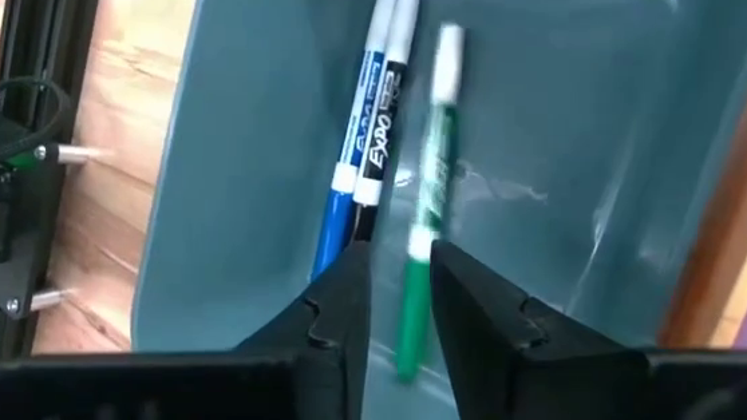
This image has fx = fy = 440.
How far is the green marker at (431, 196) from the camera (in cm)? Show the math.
True span: about 14.5 cm
Endpoints: (405, 381), (456, 24)
Span in the image = sqrt((456 - 405)^2 + (381 - 24)^2) = 361 px
Depth = focal length * true span / span in the image = 440 * 14.5 / 361 = 17.7 cm
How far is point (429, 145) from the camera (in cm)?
17.6
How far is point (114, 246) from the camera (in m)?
0.277
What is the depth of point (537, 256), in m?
0.161
